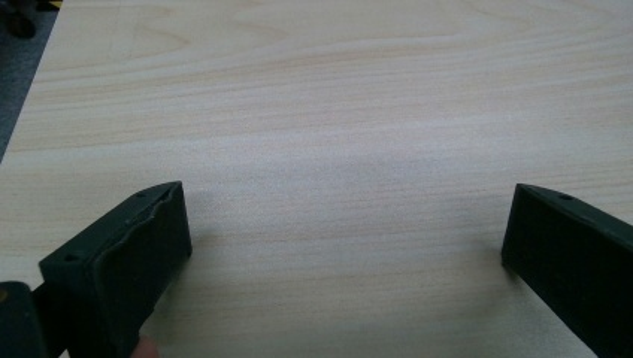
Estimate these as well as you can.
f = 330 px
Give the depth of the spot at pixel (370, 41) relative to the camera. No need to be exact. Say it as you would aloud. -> five inches
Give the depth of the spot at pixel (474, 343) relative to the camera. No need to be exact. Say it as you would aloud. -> three inches
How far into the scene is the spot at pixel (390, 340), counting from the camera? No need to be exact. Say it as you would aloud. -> three inches
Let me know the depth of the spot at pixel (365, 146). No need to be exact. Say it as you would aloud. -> four inches
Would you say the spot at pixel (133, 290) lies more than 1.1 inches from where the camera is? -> yep
